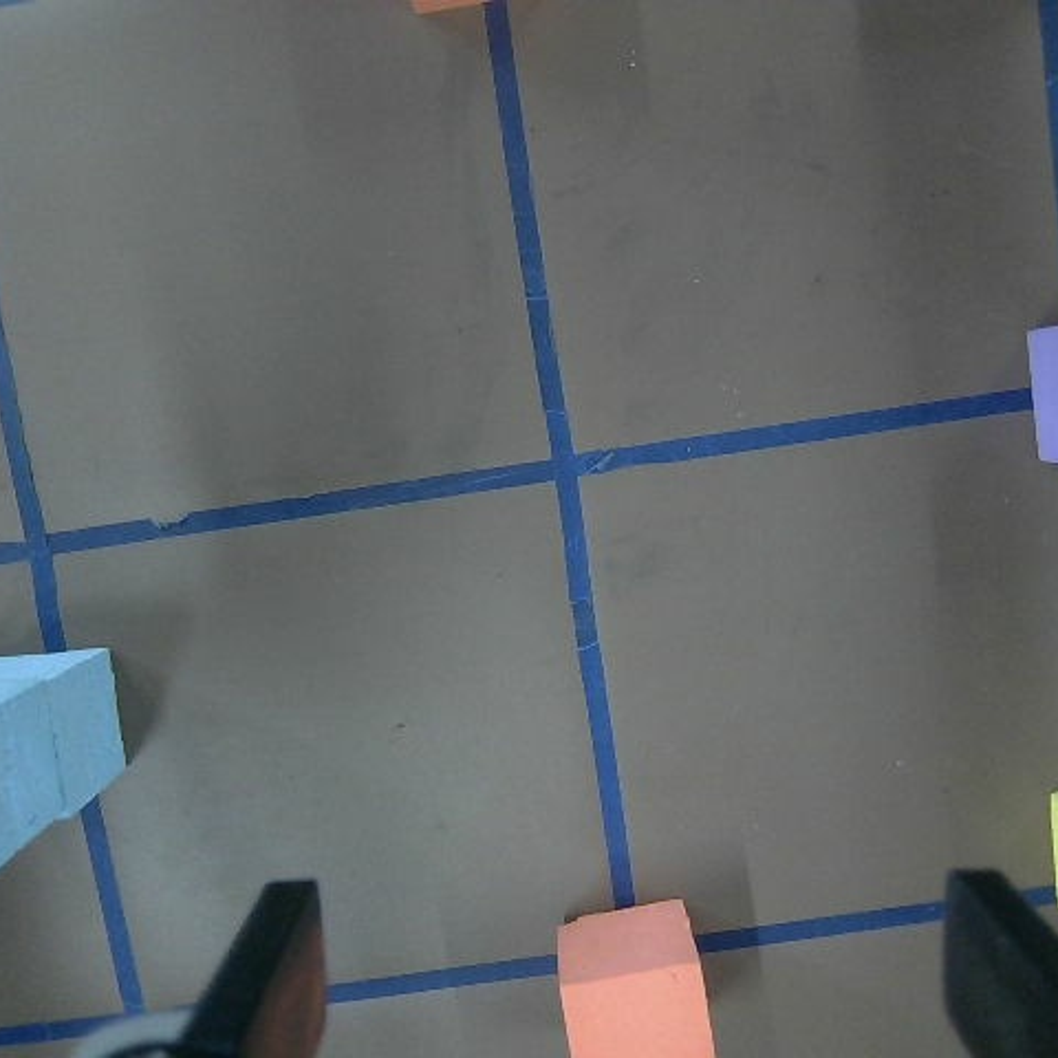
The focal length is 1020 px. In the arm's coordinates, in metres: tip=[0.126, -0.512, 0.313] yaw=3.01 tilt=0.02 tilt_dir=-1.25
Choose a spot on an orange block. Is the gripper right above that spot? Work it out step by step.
Orange block: pixel (627, 964)
Spot straight below the gripper: (587, 606)
Gap right in the picture ≈ 0.015 m
Gap up in the picture ≈ -0.151 m
Picture right, in the arm's axes = (cos(yaw), sin(yaw)) = (cos(3.01), sin(3.01)) = (-0.991, 0.131)
Picture up, in the arm's axes = (-sin(yaw), cos(yaw)) = (-0.131, -0.991)
Move = gap right × picture right + gap up × picture up = 0.015 × (-0.991, 0.131) + (-0.151) × (-0.131, -0.991) = (0.005, 0.152) m
Goal = tip + move = (0.126, -0.512) + (0.005, 0.152) = (0.131, -0.360) m
Length of the move = √(0.005² + 0.152²) = 0.152 m
Lined up (within 0.02 m)? 0.152 ≥ 0.02, so no
